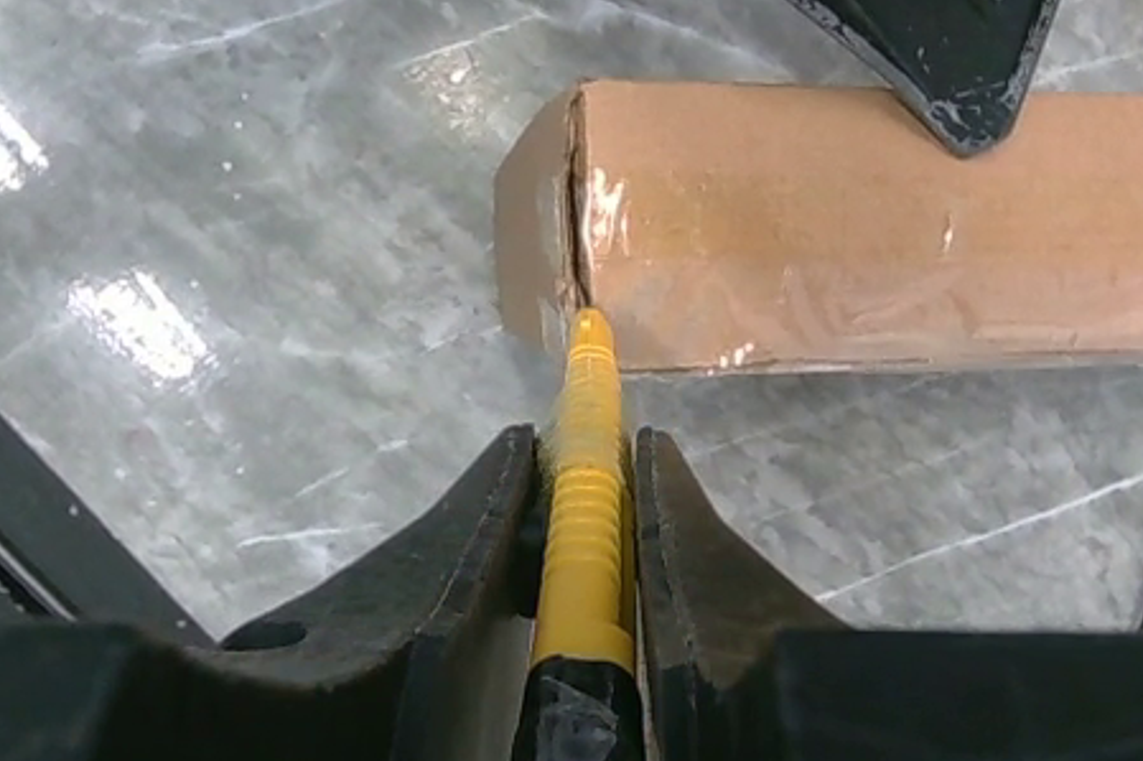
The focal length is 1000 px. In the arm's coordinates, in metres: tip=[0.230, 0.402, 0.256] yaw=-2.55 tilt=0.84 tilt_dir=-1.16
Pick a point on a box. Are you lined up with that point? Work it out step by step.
Box: at (749, 227)
Where the gripper would land if lowered straight down: (584, 454)
Error right in the picture: about 0.044 m
Error up in the picture: about 0.037 m
Picture right, in the arm's axes = (cos(yaw), sin(yaw)) = (cos(-2.55), sin(-2.55)) = (-0.830, -0.558)
Picture up, in the arm's axes = (-sin(yaw), cos(yaw)) = (0.558, -0.830)
Move = error right * picture right + error up * picture up = 0.044 * (-0.830, -0.558) + 0.037 * (0.558, -0.830) = (-0.016, -0.055) m
Goal = tip + move = (0.230, 0.402) + (-0.016, -0.055) = (0.214, 0.347) m
Length of the move = sqrt((-0.016)^2 + (-0.055)^2) = 0.057 m
Lined up (within 0.02 m)? 0.057 >= 0.02, so no
